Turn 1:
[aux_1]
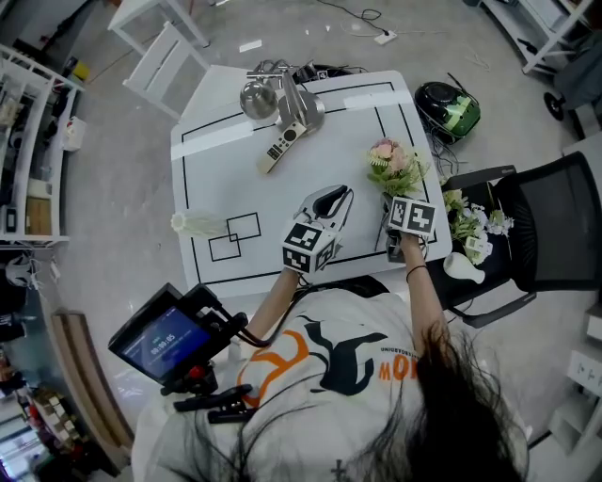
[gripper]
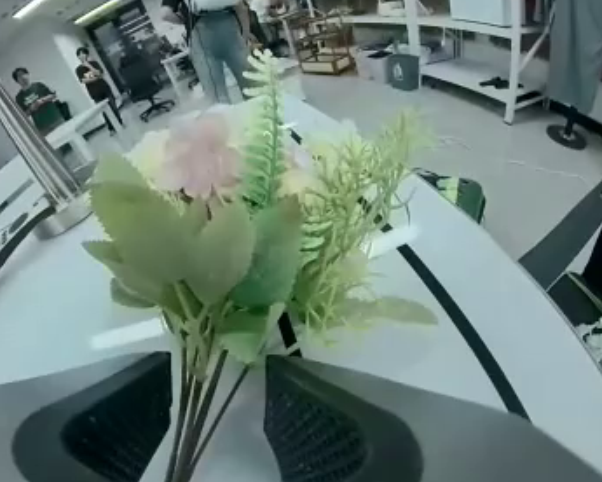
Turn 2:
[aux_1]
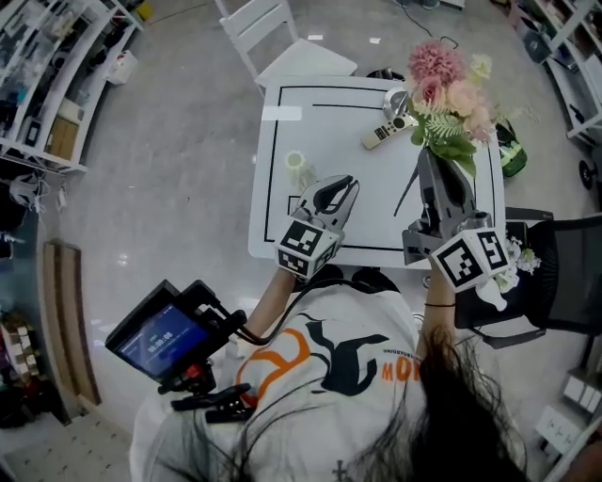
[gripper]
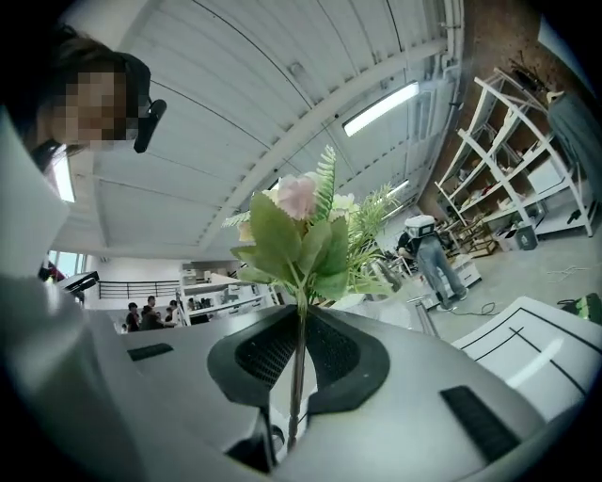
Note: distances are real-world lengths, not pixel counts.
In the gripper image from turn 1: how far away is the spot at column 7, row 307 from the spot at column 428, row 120 around 7.2 feet
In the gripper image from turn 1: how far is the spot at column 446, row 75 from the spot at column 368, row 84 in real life around 2.5 feet
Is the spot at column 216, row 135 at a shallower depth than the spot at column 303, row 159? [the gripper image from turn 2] yes
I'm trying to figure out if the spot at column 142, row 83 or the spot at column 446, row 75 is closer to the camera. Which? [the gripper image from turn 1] the spot at column 446, row 75
